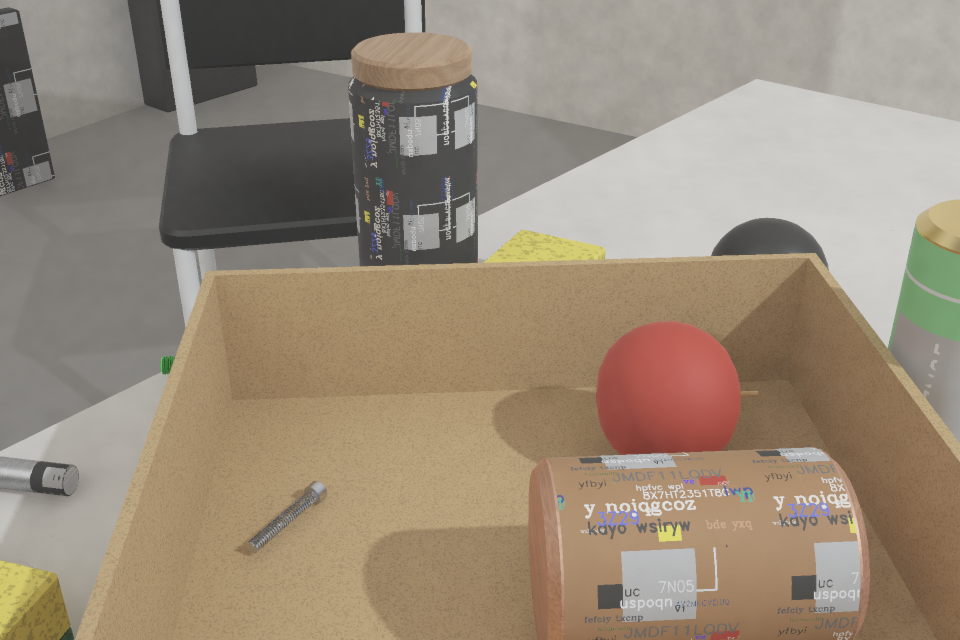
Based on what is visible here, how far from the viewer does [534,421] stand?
20.79 inches

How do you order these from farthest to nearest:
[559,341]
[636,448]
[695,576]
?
[559,341]
[636,448]
[695,576]

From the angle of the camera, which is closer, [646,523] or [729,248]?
[646,523]

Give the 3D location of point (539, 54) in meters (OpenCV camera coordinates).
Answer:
(0.174, -0.778, 3.115)

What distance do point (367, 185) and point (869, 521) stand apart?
12.46 inches

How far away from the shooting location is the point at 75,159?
290.7cm

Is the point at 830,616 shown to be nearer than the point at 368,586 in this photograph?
Yes

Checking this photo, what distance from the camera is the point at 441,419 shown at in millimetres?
530

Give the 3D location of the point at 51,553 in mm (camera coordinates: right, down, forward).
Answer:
(-182, 99, 450)

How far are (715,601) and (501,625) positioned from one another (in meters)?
0.09

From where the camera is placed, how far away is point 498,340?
1.762 ft

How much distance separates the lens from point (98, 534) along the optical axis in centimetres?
46.1

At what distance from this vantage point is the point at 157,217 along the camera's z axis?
2573 mm

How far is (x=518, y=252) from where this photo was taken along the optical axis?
24.78 inches

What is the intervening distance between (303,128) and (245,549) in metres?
1.40

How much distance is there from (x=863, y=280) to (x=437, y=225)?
272 millimetres

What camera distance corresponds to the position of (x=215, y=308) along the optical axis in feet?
1.67
